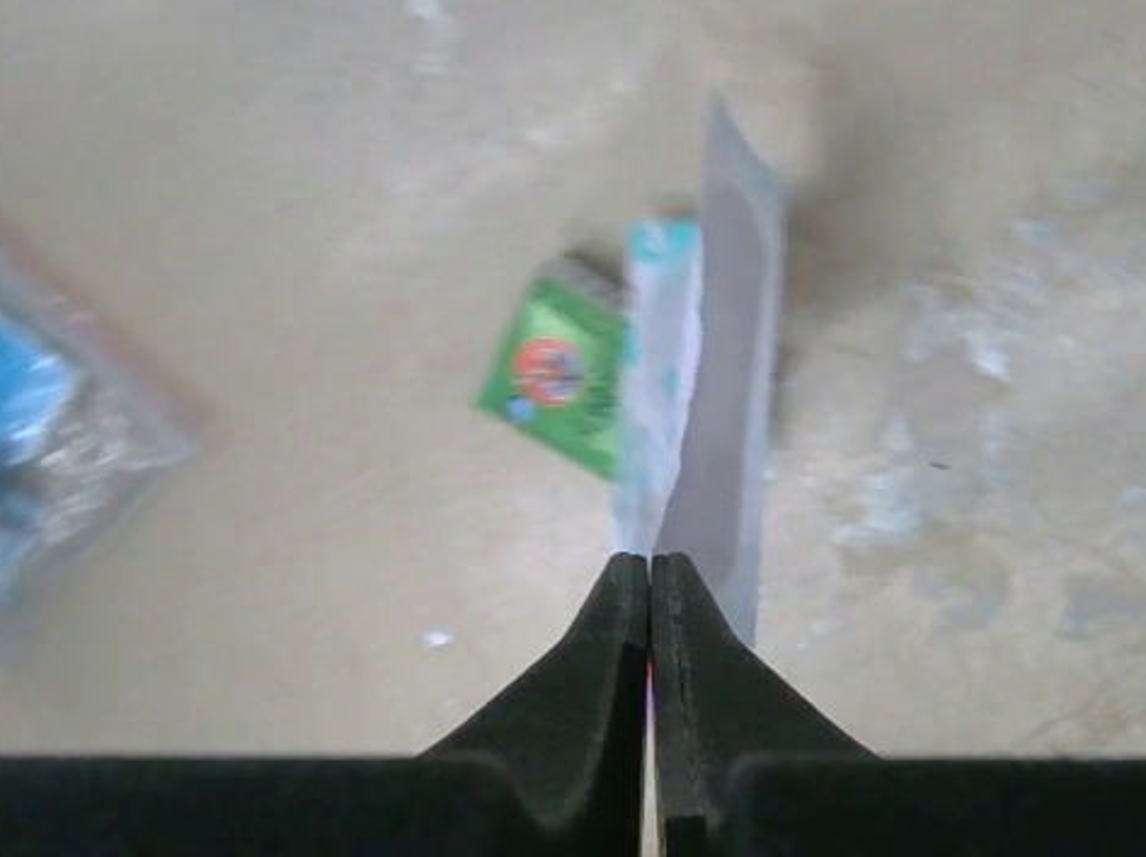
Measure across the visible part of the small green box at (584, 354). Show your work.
True span ≈ 3.7 cm
Endpoints: (542, 440), (620, 284)
Span in the image = √((620 − 542)² + (440 − 284)²) = 174 px
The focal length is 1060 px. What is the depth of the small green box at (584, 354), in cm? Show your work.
Distance = focal length × true span / span in the image = 1060 × 3.7 / 174 = 22.5 cm
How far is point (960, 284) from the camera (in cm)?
21.2
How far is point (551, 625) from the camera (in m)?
0.273
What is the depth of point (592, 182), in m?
0.219
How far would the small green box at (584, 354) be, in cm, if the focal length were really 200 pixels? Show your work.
Distance = focal length × true span / span in the image = 200 × 3.7 / 174 = 4.3 cm
